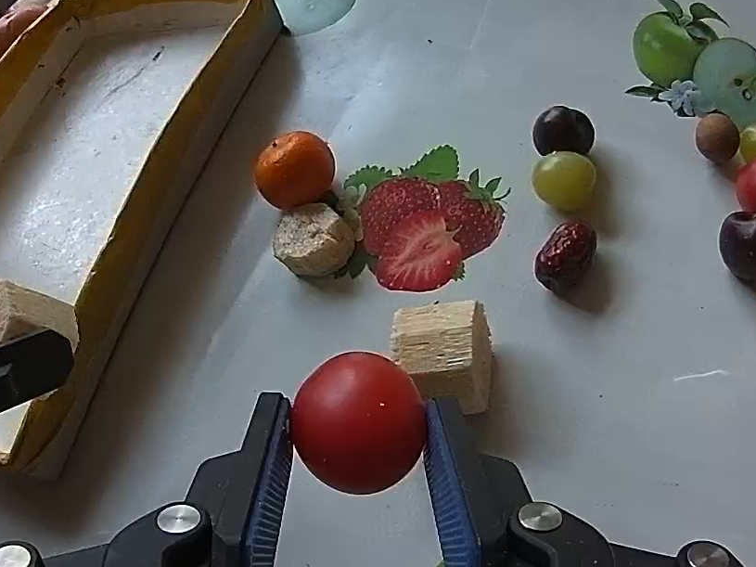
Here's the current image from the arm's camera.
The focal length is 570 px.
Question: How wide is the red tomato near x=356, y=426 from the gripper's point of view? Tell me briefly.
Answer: It's about 2.8 cm across.

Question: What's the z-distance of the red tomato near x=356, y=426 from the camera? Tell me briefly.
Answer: It's about 10.6 cm away.

